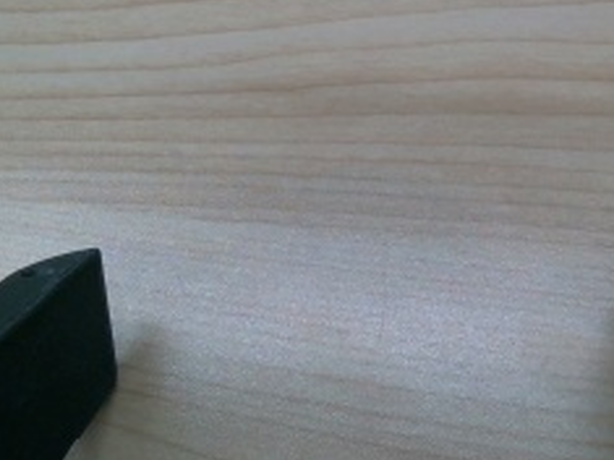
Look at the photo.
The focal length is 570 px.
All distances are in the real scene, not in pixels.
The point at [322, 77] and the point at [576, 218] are 6.1 cm apart.
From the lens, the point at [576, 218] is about 10.8 cm away.
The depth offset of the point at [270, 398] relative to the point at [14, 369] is 3.1 cm.
